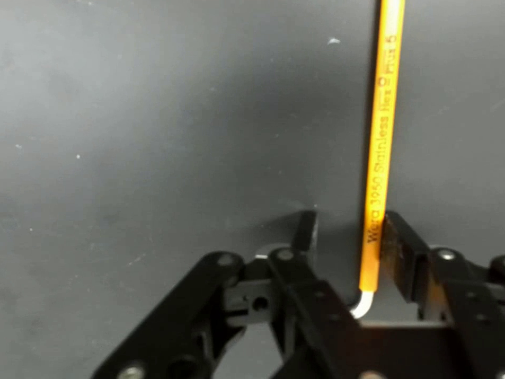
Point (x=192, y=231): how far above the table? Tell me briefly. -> Its height is 0.000 m.
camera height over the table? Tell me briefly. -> The camera is at 0.153 m.
